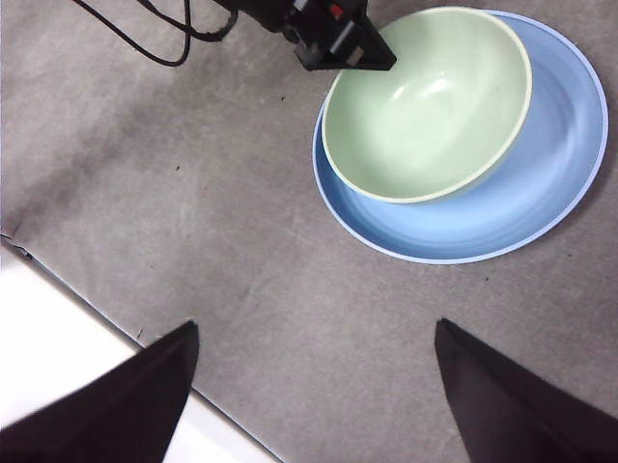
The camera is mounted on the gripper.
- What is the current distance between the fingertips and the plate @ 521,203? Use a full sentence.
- The Euclidean distance from the gripper fingertips to the plate @ 521,203 is 232 mm.
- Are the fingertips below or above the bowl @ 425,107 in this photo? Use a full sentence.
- In the photo, the fingertips are below the bowl @ 425,107.
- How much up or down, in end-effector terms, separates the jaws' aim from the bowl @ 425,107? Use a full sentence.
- In gripper coordinates, the vertical delta from the gripper's pointing axis to the bowl @ 425,107 is 38 mm up.
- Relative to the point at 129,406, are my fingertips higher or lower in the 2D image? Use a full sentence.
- The fingertips are higher in the 2D image.
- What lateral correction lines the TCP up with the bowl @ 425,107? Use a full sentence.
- In the left-right direction, the bowl @ 425,107 is displaced from the claw by 86 mm to the right.
